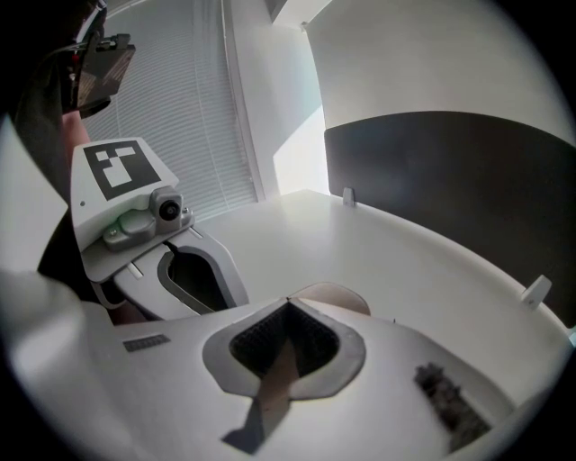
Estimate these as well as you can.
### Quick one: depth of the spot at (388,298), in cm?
15.1

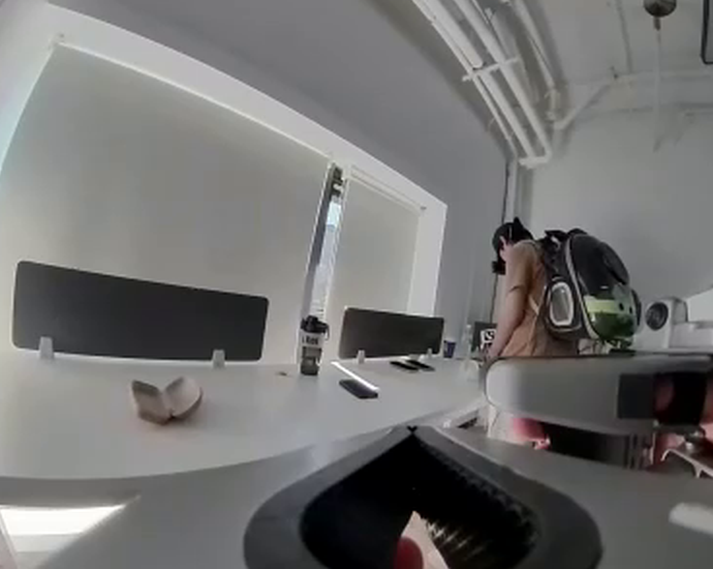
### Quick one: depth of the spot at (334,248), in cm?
159.4

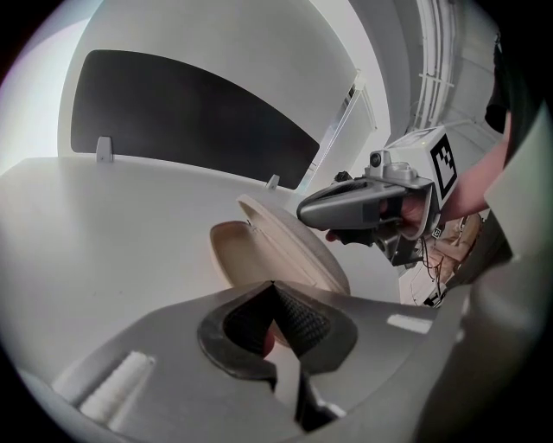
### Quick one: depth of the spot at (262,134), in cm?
35.7

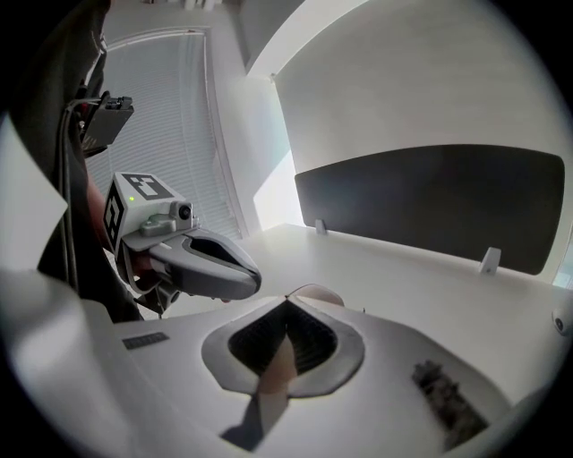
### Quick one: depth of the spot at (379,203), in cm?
31.3

